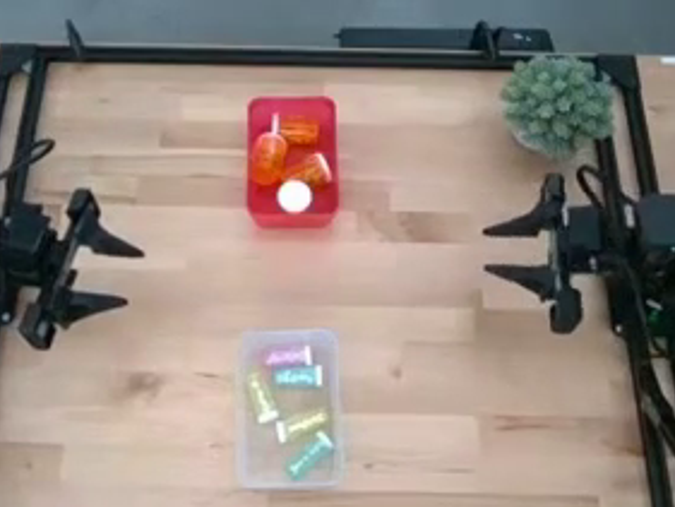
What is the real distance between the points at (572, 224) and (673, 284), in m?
0.18
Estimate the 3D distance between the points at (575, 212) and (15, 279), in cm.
62.2
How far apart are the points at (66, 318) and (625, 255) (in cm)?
63.0
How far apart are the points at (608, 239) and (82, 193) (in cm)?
60.3
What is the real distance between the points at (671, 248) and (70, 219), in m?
0.66
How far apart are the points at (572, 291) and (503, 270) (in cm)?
8.2
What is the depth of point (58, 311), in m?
0.82
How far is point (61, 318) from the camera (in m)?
0.83
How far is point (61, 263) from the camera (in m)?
0.86
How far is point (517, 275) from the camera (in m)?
0.89
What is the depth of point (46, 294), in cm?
82.1
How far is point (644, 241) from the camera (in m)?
0.82
